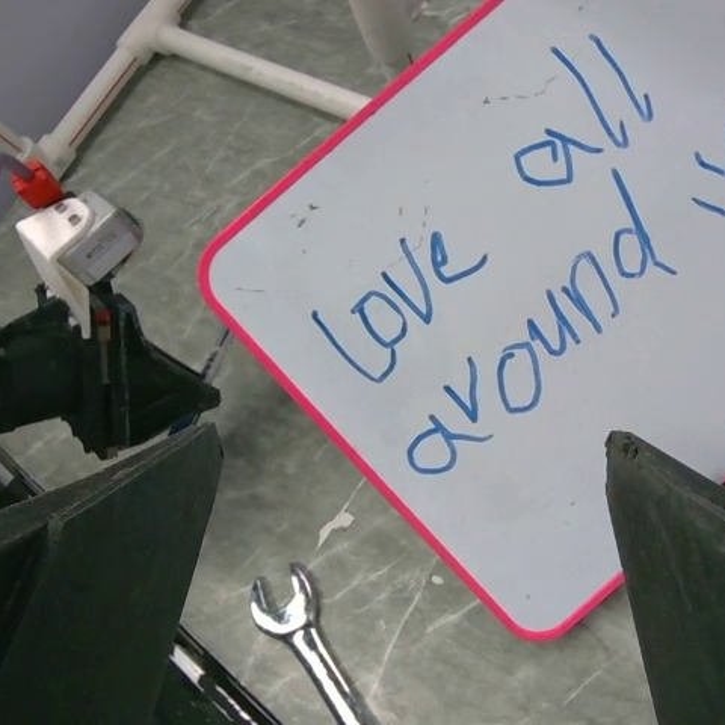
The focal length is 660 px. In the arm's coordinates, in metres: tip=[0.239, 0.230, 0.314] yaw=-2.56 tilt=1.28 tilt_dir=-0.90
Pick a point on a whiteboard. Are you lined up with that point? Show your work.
Whiteboard: at (627, 225)
Where the gripper would land if it went straight down: (548, 558)
Error right in the image ≈ 0.063 m
Error up in the image ≈ 0.170 m
Image right, in the arm's axes = (cos(yaw), sin(yaw)) = (cos(-2.56), sin(-2.56)) = (-0.836, -0.549)
Image up, in the arm's axes = (-sin(yaw), cos(yaw)) = (0.549, -0.836)
Move = error right × image right + error up × image up = 0.063 × (-0.836, -0.549) + 0.170 × (0.549, -0.836) = (0.041, -0.177) m
Goal = tip + move = (0.239, 0.230) + (0.041, -0.177) = (0.280, 0.053) m
Distance to move = √(0.041² + (-0.177)²) = 0.182 m
Lined up (within 0.02 m)? 0.182 ≥ 0.02, so no
